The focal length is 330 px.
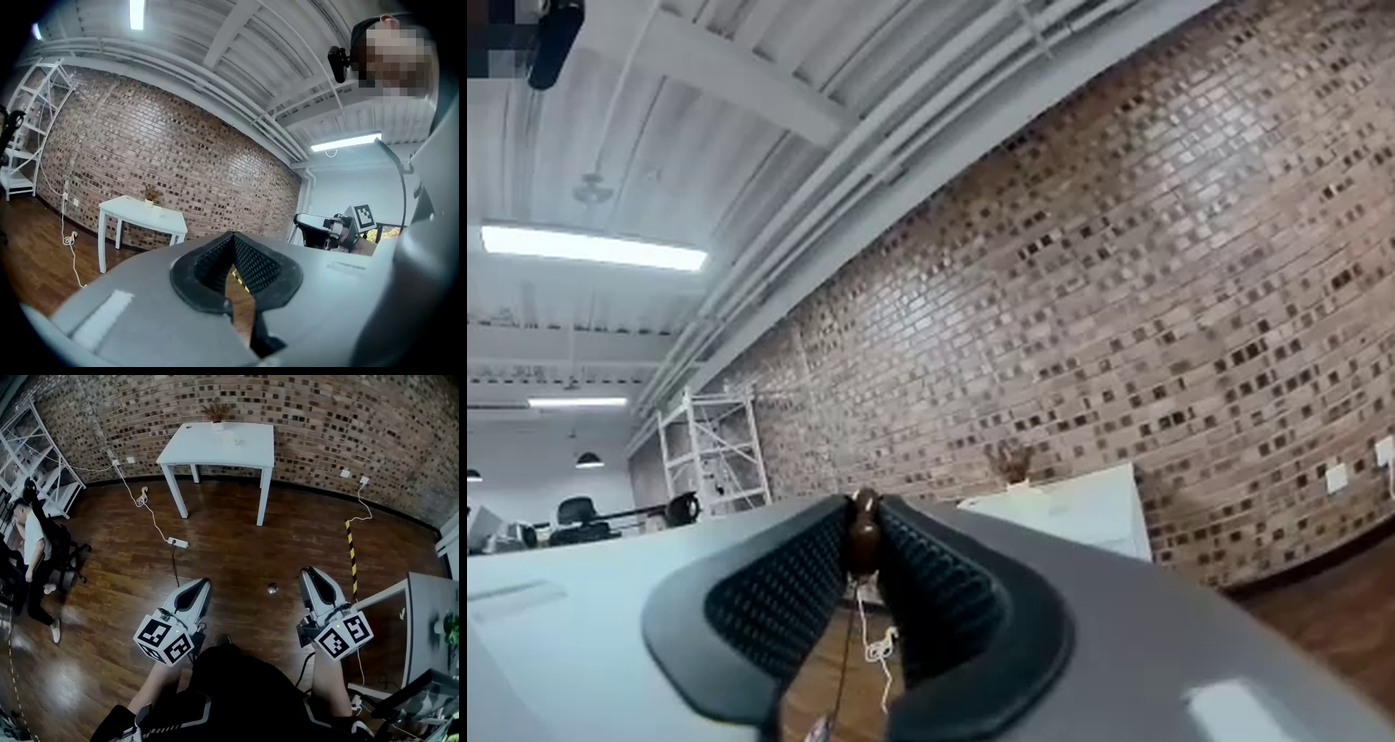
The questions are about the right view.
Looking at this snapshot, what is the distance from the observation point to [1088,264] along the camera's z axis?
4.427 feet

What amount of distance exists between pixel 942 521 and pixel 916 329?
1750 millimetres

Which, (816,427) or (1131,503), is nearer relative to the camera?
(1131,503)

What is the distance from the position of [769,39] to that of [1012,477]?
227.4cm

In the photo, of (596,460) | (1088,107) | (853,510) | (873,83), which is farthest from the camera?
(596,460)

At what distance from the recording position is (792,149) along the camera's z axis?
163.8 centimetres

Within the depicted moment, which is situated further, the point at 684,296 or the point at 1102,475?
the point at 684,296

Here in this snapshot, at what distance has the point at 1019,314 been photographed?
1524mm

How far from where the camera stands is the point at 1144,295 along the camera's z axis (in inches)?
49.04

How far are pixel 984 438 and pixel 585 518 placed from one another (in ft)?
8.71

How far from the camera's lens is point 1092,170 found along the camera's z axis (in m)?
1.29

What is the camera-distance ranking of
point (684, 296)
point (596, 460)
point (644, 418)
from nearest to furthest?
point (684, 296)
point (596, 460)
point (644, 418)

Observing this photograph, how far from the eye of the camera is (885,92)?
4.951ft

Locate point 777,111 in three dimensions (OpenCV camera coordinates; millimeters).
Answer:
(-682, -1225, 1165)

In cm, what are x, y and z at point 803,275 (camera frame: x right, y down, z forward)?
(-96.9, -73.8, 233.1)

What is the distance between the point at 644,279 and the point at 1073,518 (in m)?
3.30

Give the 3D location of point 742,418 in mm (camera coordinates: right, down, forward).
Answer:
(-1784, 493, 2826)

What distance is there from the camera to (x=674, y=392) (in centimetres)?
387.0

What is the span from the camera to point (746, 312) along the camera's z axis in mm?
2826

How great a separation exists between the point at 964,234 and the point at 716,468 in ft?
9.14

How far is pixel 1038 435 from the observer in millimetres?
1496

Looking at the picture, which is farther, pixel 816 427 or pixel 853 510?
pixel 816 427

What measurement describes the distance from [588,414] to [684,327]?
231.4 cm
